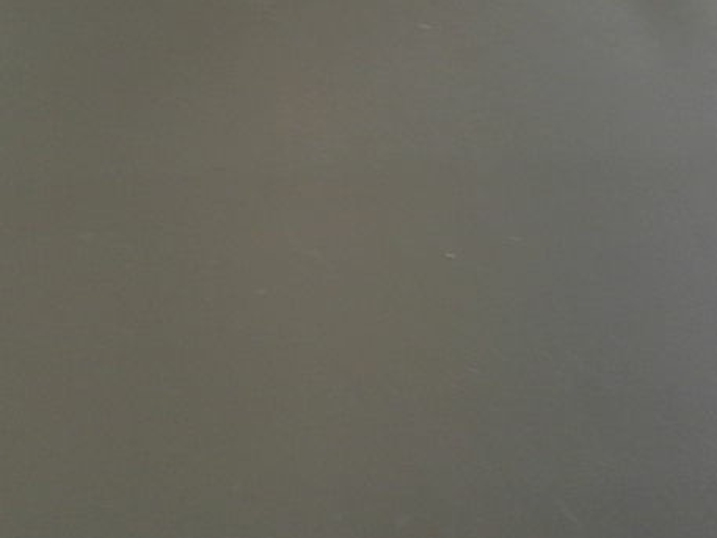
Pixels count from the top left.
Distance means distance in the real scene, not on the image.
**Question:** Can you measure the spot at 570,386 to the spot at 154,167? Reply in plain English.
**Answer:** Around 24.3 centimeters, point to point.

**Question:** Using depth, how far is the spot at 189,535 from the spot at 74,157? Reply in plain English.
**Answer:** Somewhere around 20.1 centimeters.

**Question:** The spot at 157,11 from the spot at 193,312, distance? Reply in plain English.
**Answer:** Best guess: 17.0 centimeters.

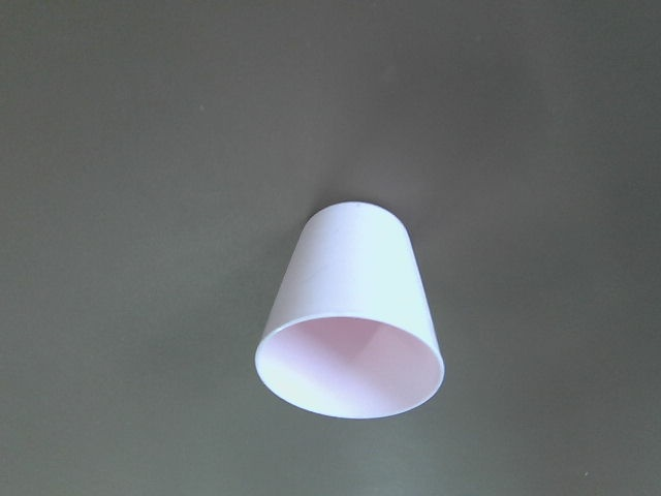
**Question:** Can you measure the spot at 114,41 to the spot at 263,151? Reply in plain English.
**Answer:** Around 7.5 centimeters, point to point.

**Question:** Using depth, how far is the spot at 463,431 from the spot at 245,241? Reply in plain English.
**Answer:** Somewhere around 24.9 centimeters.

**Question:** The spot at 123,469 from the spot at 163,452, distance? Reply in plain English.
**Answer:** Best guess: 7.8 centimeters.

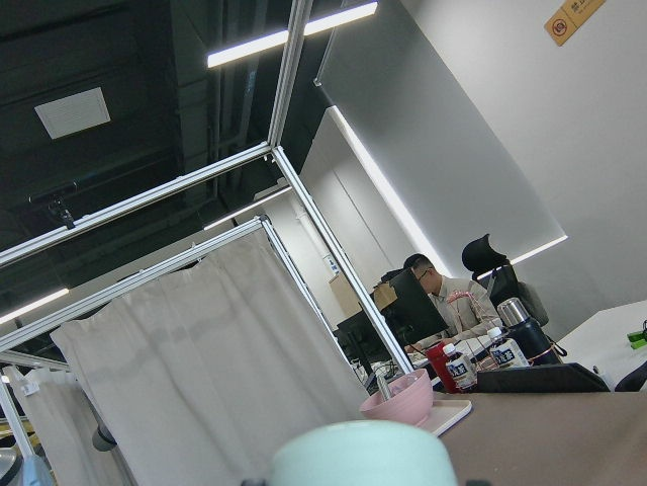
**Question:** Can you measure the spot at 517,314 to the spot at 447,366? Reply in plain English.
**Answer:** Around 23.7 centimeters, point to point.

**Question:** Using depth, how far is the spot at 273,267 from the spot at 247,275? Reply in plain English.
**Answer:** Somewhere around 12.0 centimeters.

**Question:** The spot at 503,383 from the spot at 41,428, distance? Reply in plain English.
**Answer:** Best guess: 190.3 centimeters.

